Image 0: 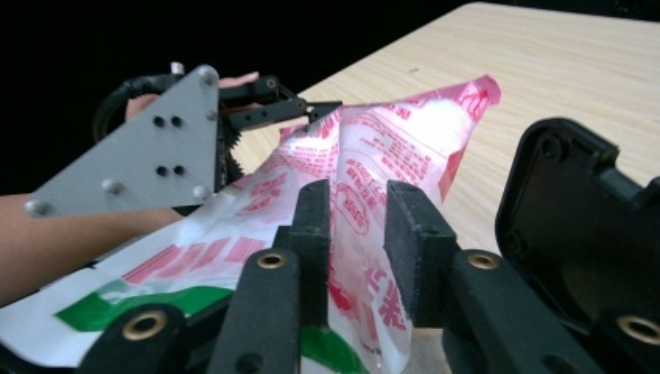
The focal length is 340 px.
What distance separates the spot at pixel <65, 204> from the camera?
Approximately 12.9 cm

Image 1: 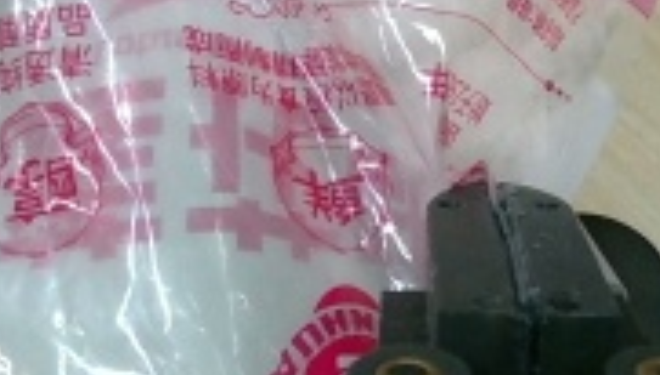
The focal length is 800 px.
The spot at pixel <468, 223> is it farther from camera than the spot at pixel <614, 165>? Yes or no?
No

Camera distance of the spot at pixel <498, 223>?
Approximately 10.0 cm

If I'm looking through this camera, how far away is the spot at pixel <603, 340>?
Approximately 7.7 cm

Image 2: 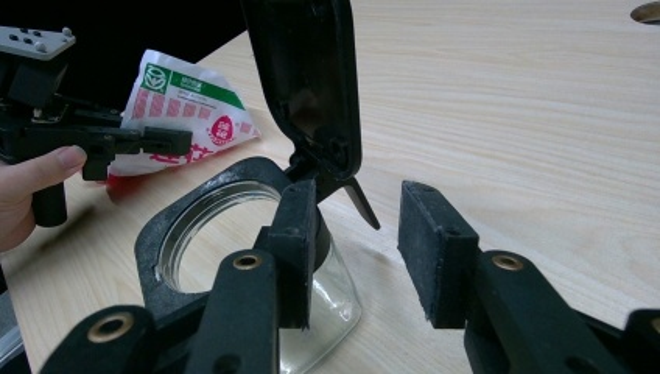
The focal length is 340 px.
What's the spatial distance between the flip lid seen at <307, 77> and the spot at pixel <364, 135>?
Approximately 18.0 cm

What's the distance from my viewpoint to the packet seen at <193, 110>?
Approximately 30.2 cm

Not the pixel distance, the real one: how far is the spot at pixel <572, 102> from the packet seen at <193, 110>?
Approximately 30.6 cm

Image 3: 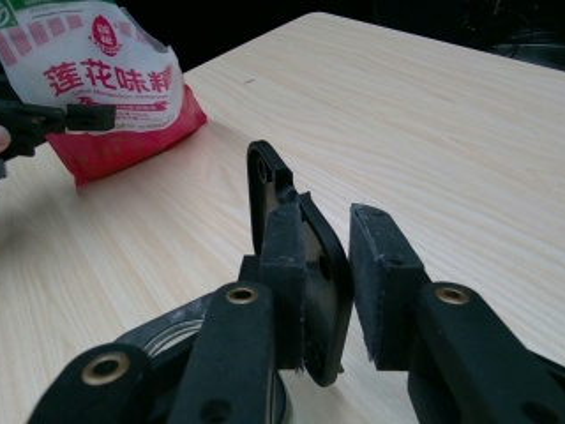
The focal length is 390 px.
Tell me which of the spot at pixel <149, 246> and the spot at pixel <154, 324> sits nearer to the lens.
The spot at pixel <154, 324>

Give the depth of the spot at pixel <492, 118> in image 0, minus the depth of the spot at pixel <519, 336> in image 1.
28.4 cm

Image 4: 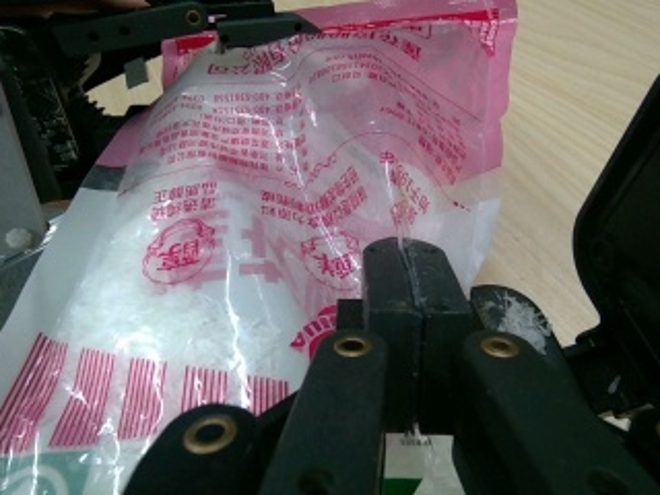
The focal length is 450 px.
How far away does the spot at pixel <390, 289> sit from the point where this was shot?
Approximately 8.7 cm

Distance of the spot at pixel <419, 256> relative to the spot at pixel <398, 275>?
Approximately 1.4 cm

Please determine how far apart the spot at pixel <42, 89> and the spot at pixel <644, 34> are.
Approximately 36.2 cm

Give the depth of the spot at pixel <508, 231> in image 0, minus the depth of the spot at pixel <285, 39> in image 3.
-43.8 cm

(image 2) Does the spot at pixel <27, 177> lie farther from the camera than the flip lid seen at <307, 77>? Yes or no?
Yes

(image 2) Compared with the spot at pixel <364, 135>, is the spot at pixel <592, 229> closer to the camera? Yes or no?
Yes

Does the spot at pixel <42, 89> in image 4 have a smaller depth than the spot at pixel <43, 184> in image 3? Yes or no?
Yes

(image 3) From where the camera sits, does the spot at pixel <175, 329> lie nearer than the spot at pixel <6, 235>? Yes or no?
Yes

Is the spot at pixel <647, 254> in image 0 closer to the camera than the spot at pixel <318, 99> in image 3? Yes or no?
Yes

